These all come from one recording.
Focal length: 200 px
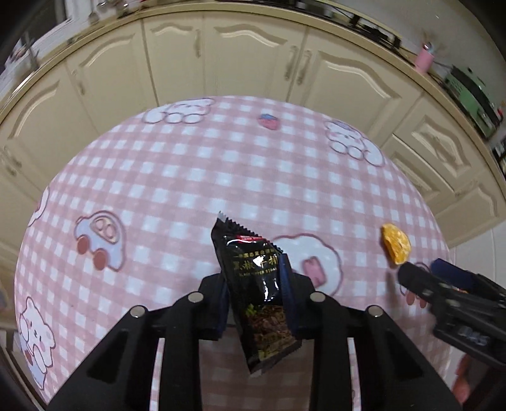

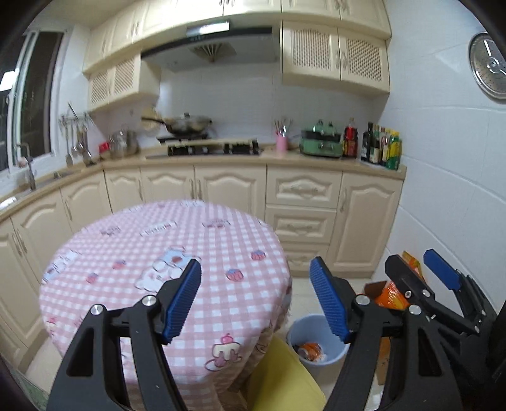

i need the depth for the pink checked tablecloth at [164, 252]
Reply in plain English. The pink checked tablecloth at [164, 252] is at a depth of 0.354 m.
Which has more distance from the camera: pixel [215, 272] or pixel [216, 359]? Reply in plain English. Checking pixel [216, 359] against pixel [215, 272], the farther from the camera turns out to be pixel [215, 272].
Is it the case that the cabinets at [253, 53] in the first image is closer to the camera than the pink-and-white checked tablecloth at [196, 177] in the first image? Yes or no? no
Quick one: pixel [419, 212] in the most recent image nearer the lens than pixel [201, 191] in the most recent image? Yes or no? yes
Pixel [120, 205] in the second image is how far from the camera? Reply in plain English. The camera is separated from pixel [120, 205] in the second image by 1.212 m.
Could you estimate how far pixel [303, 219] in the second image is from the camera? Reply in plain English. The scene depth at pixel [303, 219] in the second image is 1.078 m.
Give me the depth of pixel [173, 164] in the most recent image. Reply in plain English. Pixel [173, 164] in the most recent image appears at a camera distance of 1.046 m.
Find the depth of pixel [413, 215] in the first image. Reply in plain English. The camera sees pixel [413, 215] in the first image at a depth of 0.165 m.
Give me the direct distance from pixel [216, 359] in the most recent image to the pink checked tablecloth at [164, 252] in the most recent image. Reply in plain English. Pixel [216, 359] in the most recent image and the pink checked tablecloth at [164, 252] in the most recent image sit about 0.244 m from each other.
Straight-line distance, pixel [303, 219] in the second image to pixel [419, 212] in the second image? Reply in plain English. From pixel [303, 219] in the second image to pixel [419, 212] in the second image it is 0.674 m.
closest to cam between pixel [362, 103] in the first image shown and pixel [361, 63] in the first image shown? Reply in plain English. Checking pixel [362, 103] in the first image shown against pixel [361, 63] in the first image shown, the one with less depth is pixel [361, 63] in the first image shown.
